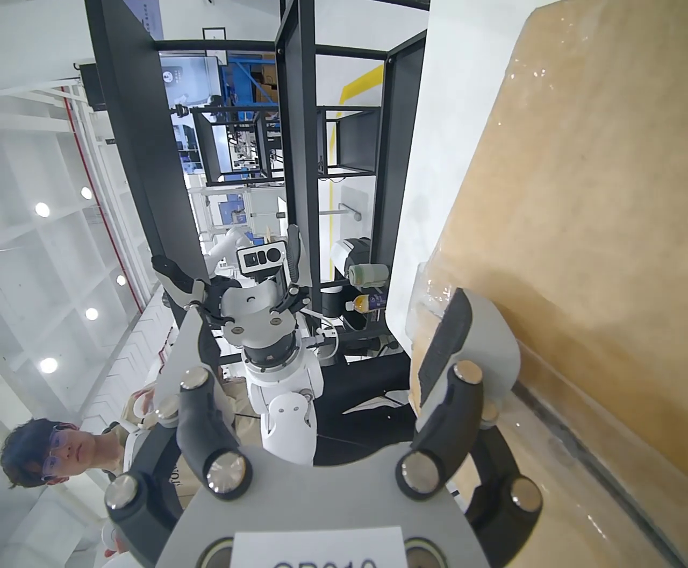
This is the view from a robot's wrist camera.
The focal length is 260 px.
Input: What is the distance between the camera and the spot at pixel [554, 380], in centimetres?
Output: 7.9
Input: Can you estimate how far the spot at pixel [515, 447] is from the spot at pixel [448, 368], in centimetres?
Output: 4.6
Input: what depth is the spot at pixel [388, 543] at
Measure in centimetres.
Output: 4.5
Input: What depth does the camera see the spot at pixel [473, 314] at, in centimetres?
Output: 8.6
Input: Compute the depth of the spot at pixel [304, 288] in camera coordinates. Measure in centimetres.
Output: 25.3
